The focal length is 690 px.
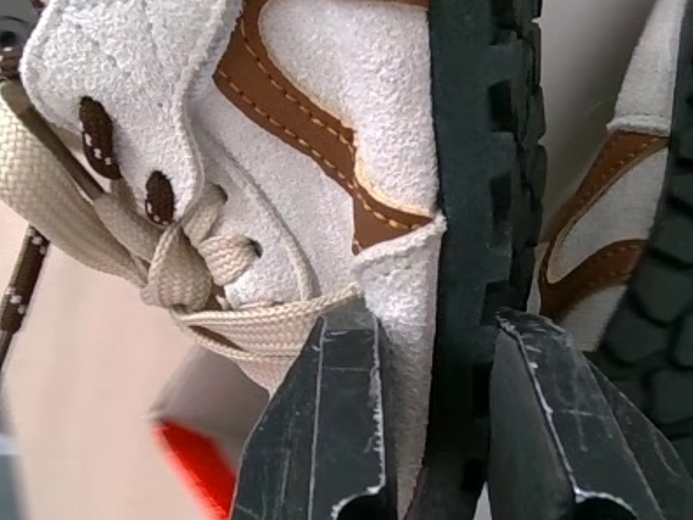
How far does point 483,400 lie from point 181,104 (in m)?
0.060

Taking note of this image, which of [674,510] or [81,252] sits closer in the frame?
[674,510]

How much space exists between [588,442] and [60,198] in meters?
0.087

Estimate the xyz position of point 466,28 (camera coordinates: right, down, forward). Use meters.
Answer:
(0.014, -0.027, 0.083)

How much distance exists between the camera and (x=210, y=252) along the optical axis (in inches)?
4.60

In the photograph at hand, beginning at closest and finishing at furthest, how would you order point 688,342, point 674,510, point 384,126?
point 674,510
point 384,126
point 688,342

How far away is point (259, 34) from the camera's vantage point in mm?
93

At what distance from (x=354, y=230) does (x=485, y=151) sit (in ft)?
0.068

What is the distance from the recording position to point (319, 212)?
0.106 m

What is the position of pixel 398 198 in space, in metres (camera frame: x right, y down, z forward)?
(0.007, -0.008, 0.090)

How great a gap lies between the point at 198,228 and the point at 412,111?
44mm

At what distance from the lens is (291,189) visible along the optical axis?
0.347ft

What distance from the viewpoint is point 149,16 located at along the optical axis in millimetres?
93

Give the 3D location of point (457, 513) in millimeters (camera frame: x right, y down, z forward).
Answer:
(17, 39, 105)

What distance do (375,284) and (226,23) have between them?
39 mm

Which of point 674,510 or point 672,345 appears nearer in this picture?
point 674,510

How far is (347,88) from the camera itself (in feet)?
0.299

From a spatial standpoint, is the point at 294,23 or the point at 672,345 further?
the point at 672,345

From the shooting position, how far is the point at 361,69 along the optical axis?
88 mm

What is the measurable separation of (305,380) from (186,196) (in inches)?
1.63

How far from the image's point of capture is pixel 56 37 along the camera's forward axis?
98 mm

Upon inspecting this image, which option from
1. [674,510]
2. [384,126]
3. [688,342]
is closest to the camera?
[674,510]

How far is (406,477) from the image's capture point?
0.103 meters
